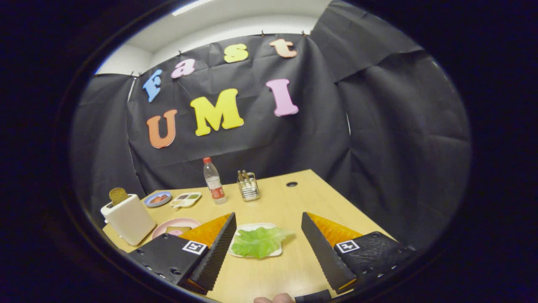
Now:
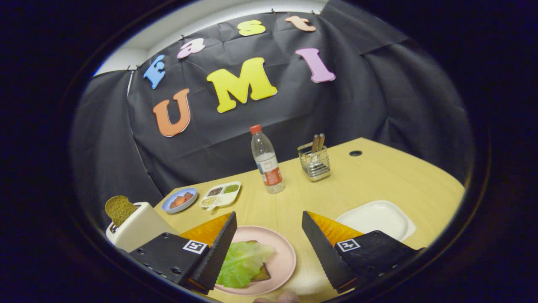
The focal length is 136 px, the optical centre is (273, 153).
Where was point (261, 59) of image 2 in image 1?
[235, 91]
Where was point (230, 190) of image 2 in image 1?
[192, 197]
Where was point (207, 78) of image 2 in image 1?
[191, 104]
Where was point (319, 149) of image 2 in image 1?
[248, 180]
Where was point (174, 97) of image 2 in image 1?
[164, 114]
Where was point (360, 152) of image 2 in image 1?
[296, 183]
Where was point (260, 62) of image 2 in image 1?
[234, 93]
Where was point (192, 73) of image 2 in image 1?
[180, 95]
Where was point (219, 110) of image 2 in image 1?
[197, 133]
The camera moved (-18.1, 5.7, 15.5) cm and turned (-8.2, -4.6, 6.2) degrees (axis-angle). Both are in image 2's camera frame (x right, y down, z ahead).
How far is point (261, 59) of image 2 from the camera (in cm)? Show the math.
In image 1: (235, 91)
Lens distortion: too large to triangulate
Depth ≈ 62.0 cm
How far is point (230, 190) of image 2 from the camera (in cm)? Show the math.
In image 1: (192, 197)
Lens distortion: too large to triangulate
Depth ≈ 47.9 cm
